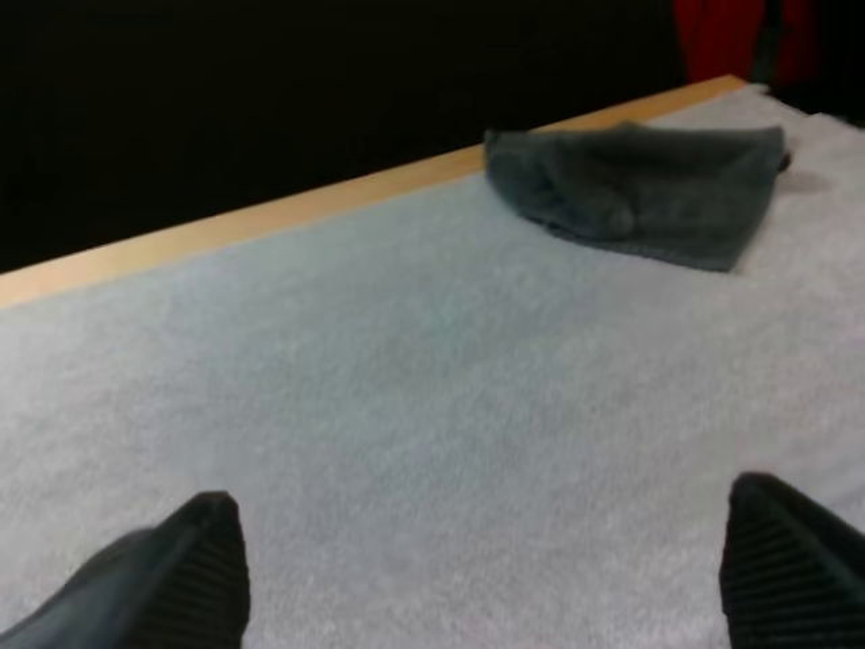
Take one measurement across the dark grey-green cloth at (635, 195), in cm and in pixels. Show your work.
Actual size: about 22.3 cm
Edge pixels: (497, 192), (769, 199)
Apparent size = sqrt((769 - 497)^2 + (199 - 192)^2) = 272 px
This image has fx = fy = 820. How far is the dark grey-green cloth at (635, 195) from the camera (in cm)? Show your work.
Depth = focal length * actual size / apparent size = 820 * 22.3 / 272 = 67.2 cm
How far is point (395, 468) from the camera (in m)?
0.48
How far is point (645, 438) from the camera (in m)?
0.48
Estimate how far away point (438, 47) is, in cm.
106.7
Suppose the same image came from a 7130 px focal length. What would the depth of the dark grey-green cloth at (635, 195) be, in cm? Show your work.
Depth = focal length * actual size / apparent size = 7130 * 22.3 / 272 = 584.6 cm
